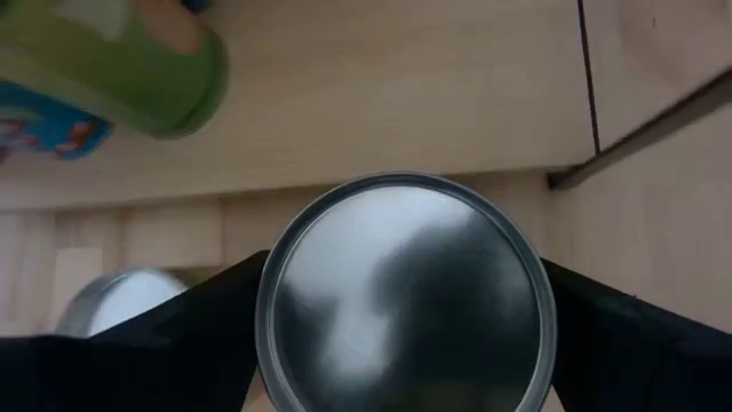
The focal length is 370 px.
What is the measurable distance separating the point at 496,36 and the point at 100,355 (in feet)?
0.590

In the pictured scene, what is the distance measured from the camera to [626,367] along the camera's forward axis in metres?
0.069

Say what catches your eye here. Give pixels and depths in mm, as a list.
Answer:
- held can (399, 294): 79 mm

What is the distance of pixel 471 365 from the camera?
74 mm

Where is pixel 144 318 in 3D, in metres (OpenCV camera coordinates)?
(-0.039, 0.019, 0.063)

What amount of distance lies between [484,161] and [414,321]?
0.331ft

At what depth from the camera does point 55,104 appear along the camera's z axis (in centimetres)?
17.8

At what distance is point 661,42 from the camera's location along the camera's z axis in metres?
0.188

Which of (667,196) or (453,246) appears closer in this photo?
(453,246)

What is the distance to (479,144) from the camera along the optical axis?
0.527ft

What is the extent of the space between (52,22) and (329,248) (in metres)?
0.120

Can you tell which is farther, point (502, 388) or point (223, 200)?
point (223, 200)

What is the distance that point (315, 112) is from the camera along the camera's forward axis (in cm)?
18.0

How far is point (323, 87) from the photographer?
0.181m

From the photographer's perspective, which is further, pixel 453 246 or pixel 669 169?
pixel 669 169

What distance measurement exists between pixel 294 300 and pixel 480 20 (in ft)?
0.505

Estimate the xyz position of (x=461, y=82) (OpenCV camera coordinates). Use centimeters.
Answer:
(4.2, -5.7, 16.7)

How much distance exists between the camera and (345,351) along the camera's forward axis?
0.252 ft
